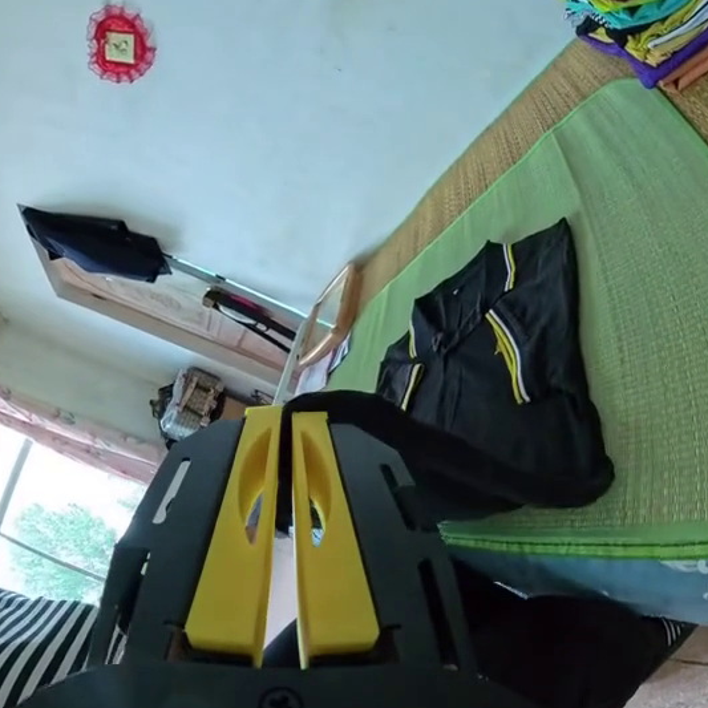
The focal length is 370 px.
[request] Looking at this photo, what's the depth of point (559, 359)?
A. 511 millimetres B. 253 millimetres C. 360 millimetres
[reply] A
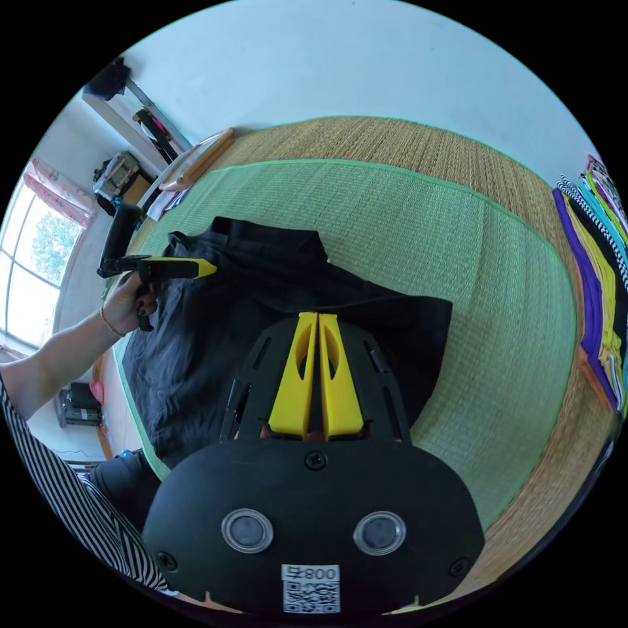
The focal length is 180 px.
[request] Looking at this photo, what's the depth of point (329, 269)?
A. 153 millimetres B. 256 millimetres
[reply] B
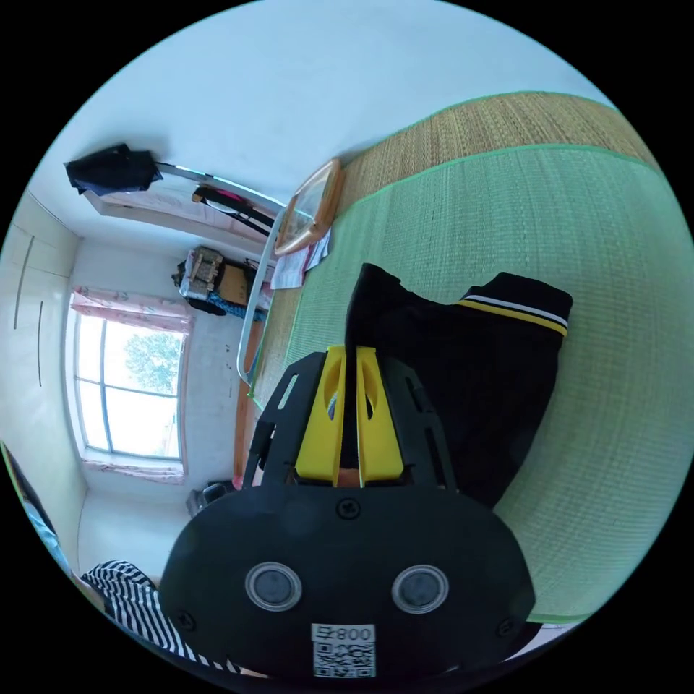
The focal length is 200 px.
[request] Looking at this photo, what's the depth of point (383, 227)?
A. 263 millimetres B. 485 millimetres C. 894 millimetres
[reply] B
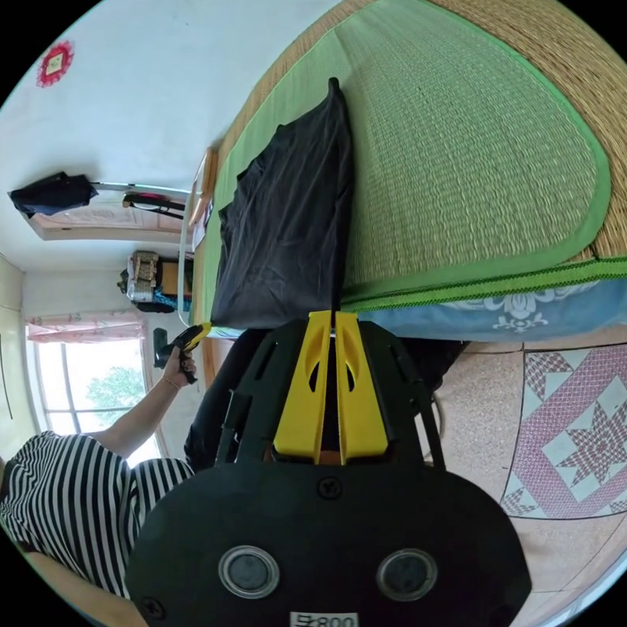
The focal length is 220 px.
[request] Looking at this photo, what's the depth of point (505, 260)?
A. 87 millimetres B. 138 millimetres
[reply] B
